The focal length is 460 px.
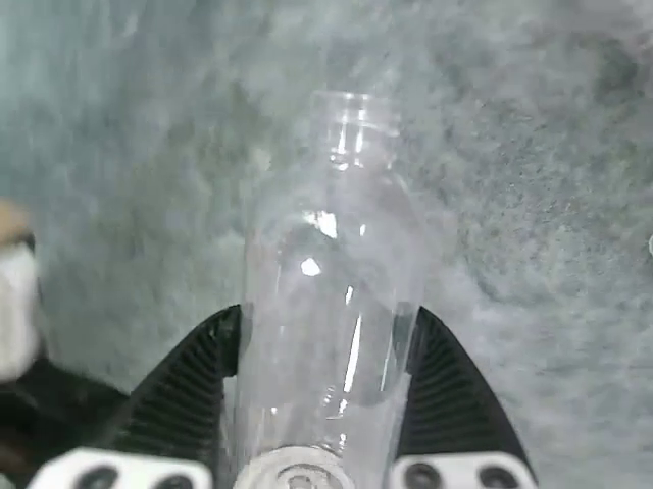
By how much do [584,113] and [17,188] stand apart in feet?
0.68

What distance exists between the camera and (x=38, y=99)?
0.517ft

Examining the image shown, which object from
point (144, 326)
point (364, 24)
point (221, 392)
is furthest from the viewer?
point (144, 326)

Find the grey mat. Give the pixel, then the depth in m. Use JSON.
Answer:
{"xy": [531, 204], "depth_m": 0.175}

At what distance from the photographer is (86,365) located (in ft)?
0.70

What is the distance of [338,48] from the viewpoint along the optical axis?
149 millimetres

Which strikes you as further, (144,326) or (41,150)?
(144,326)

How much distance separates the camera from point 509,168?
168 millimetres

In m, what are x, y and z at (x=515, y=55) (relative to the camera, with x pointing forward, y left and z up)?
(0.150, -0.058, 0.062)

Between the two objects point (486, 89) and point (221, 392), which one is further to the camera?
point (486, 89)

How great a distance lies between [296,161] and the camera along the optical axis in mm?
166

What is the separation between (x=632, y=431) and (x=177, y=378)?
241mm

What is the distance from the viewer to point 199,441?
0.09 meters

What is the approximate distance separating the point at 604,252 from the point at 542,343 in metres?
0.05

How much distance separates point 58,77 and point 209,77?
5.1 centimetres

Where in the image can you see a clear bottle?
[327,256]

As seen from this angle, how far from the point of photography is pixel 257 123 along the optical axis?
161 mm

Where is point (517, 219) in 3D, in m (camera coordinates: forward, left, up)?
(0.178, -0.070, 0.010)

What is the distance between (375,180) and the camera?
16.4 centimetres
